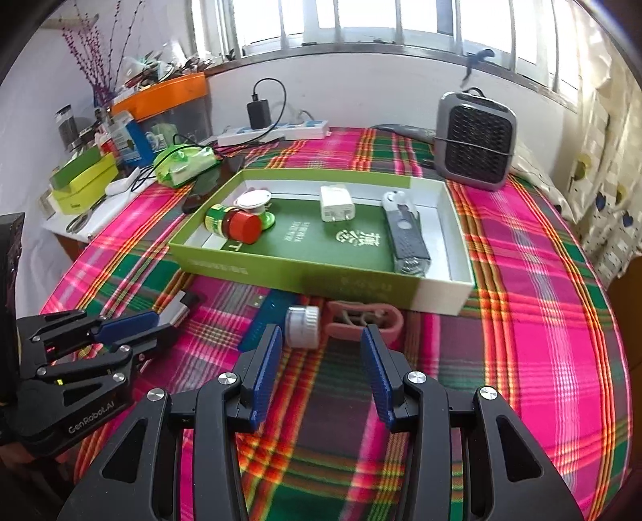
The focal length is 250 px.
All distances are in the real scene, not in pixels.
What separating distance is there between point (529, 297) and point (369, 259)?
0.15 metres

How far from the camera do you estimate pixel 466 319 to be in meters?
0.16

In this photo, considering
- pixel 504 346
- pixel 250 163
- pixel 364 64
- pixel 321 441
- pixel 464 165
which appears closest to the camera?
pixel 321 441

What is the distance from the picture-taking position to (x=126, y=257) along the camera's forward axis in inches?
9.48

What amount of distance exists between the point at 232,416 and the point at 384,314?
112 millimetres

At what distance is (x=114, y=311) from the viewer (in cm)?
18.2

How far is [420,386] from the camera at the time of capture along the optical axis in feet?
0.24

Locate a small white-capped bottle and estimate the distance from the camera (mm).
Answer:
(301, 326), 139 mm

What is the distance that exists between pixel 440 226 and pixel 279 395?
0.21 m

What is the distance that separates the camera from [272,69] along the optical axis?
1.515ft

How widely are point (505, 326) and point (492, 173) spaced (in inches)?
8.91

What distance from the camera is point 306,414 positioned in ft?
0.41

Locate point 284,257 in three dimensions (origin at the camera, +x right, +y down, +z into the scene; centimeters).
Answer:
(-3.0, -1.0, 21.2)

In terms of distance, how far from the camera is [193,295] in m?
0.18

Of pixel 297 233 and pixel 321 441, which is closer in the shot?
pixel 321 441

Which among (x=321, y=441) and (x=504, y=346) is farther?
(x=504, y=346)

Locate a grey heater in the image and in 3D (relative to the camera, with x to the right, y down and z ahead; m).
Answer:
(476, 140), at (0.203, -0.166, 0.241)

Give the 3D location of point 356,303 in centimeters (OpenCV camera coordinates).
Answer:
(2.4, 2.2, 15.8)

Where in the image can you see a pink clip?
(363,319)

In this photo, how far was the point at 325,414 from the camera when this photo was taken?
12.4cm
